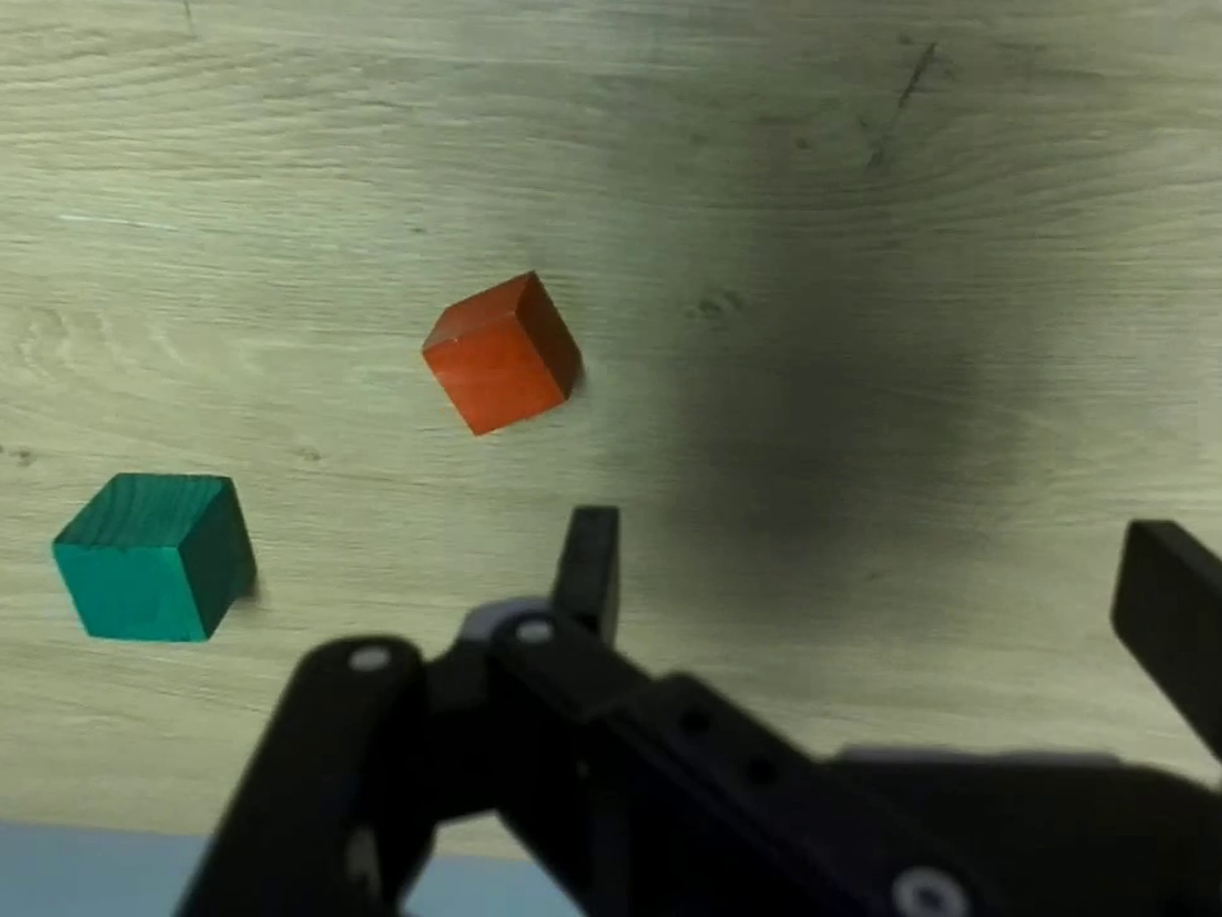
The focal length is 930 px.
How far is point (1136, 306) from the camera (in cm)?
35.2
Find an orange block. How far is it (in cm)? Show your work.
Location: (500, 352)
Endpoints: (443, 386), (564, 326)
Span in the image = sqrt((564 - 443)^2 + (386 - 326)^2) = 135 px
Physical span ≈ 5.0 cm
Distance from the camera = focal length * physical span / span in the image = 930 * 5.0 / 135 = 34.4 cm
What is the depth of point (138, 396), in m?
0.39
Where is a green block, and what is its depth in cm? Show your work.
Location: (155, 558)
Endpoints: (154, 474), (154, 639)
Span in the image = 639 - 474 = 165 px
Physical span ≈ 7.1 cm
Distance from the camera = focal length * physical span / span in the image = 930 * 7.1 / 165 = 40.0 cm
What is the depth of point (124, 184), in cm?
33.8
